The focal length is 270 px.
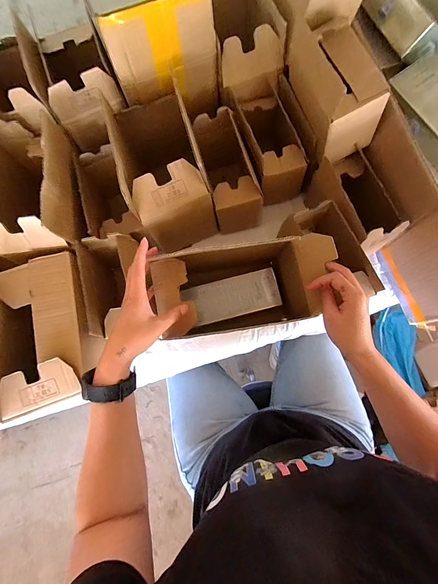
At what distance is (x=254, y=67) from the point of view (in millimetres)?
519

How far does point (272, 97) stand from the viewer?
554 millimetres

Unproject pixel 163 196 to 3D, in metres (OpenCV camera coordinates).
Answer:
(-0.092, -0.159, 0.454)

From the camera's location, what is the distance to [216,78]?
21.02 inches

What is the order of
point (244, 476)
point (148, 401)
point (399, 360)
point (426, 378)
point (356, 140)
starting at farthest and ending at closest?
point (148, 401) → point (399, 360) → point (426, 378) → point (356, 140) → point (244, 476)

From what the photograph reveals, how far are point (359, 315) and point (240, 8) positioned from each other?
2.337 ft

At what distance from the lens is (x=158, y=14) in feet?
1.354

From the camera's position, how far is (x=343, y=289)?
367 mm

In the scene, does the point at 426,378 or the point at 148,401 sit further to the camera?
the point at 148,401

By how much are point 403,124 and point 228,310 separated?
41.2cm

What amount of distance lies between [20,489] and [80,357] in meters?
1.102

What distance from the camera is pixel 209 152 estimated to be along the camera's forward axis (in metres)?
0.669

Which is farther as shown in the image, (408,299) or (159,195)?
(408,299)

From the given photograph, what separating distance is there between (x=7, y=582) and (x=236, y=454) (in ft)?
4.148

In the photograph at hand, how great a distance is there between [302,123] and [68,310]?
538mm

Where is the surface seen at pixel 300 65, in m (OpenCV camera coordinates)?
(0.134, -0.375, 0.450)

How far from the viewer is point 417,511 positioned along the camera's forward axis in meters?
0.195

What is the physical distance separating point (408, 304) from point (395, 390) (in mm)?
278

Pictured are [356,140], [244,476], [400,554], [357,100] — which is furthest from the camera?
[356,140]

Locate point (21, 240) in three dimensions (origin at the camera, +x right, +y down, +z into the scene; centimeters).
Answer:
(-31.7, -8.3, 43.6)

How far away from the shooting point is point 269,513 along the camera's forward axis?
0.222 metres

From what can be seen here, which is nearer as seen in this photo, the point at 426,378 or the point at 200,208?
the point at 200,208

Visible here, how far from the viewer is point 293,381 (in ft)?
2.129
